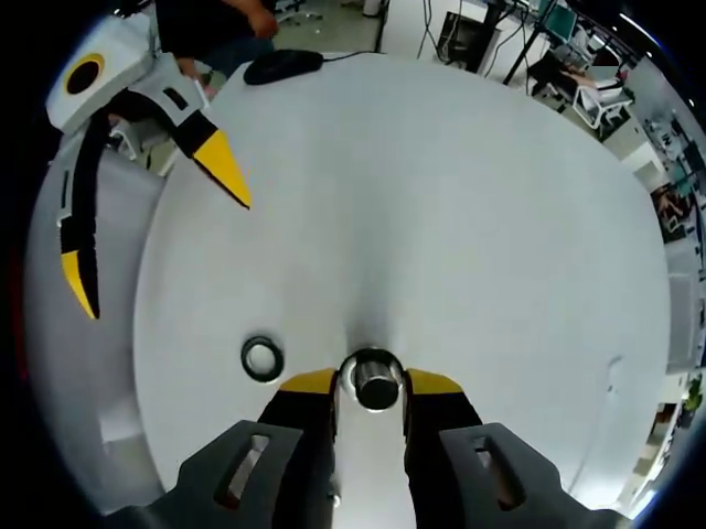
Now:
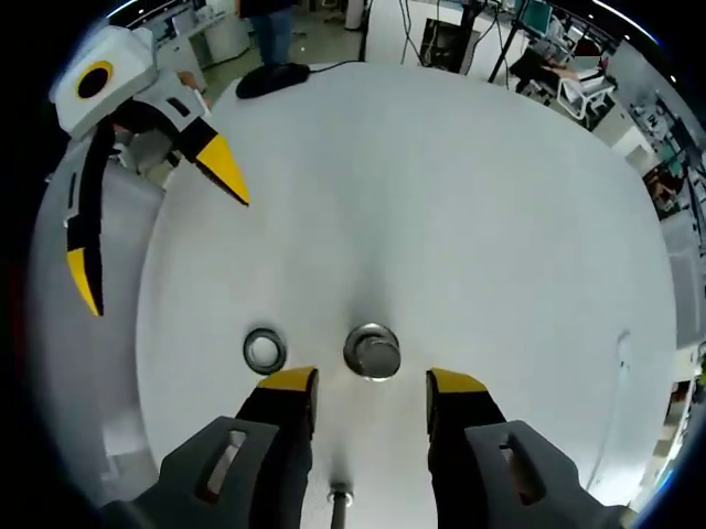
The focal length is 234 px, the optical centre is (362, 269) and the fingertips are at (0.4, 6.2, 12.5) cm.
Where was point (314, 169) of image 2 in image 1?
[323, 169]
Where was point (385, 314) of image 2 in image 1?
[385, 327]
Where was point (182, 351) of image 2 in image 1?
[178, 353]
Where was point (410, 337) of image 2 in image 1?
[408, 349]
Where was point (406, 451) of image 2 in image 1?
[390, 455]
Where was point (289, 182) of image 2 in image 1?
[295, 182]
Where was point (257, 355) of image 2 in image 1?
[255, 363]
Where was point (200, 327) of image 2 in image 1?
[196, 331]
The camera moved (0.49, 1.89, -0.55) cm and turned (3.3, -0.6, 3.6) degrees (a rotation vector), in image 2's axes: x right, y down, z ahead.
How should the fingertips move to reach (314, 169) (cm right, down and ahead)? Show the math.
Same point in image 1: (323, 169)
Lens distortion: too large to triangulate
Estimated depth ≈ 20.4 cm
Right of the camera ≈ -4.5 cm
Down from the camera ≈ -9.5 cm
Offset = (right, down, depth) - fingertips = (-4.5, -9.5, 20.4) - (0.4, 6.2, 12.5) = (-4.9, -15.7, 7.9) cm
If I closed now, would that point be between the fingertips? no
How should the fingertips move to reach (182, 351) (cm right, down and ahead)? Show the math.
Same point in image 1: (178, 353)
Lens distortion: too large to triangulate
Estimated depth ≈ 15.3 cm
Right of the camera ≈ -16.1 cm
Down from the camera ≈ 7.3 cm
Offset = (right, down, depth) - fingertips = (-16.1, 7.3, 15.3) - (0.4, 6.2, 12.5) = (-16.5, 1.1, 2.8) cm
If I closed now, would that point be between the fingertips? no
